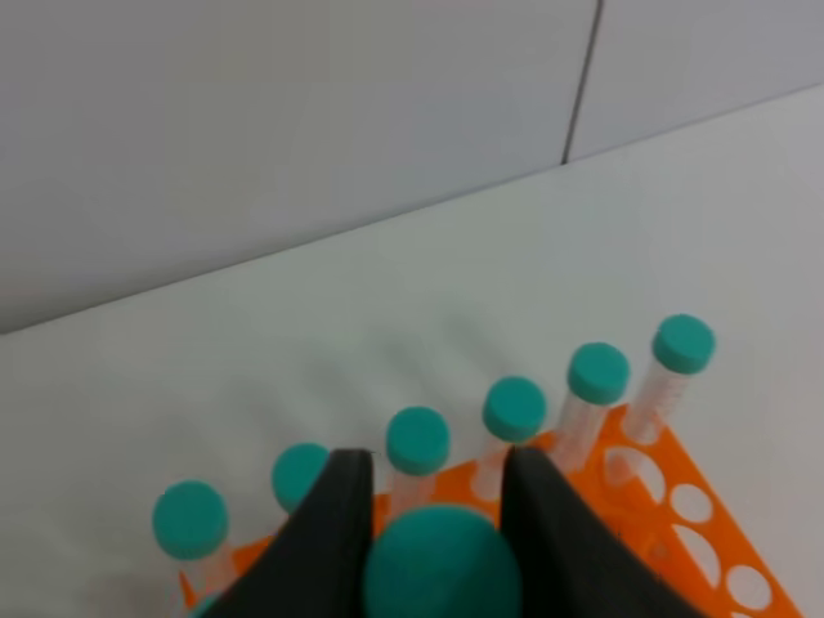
If a divider were set up midway between the test tube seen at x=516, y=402 and the teal cap seen at x=685, y=340, which compartment would the test tube end up in, from the camera's view: right or left?
[A] right
[B] left
Answer:
[B]
Dragging the teal cap seen at x=685, y=340 to the left in the image: toward the centre or away from the centre?
[A] toward the centre
[B] away from the centre
Answer:
[A]
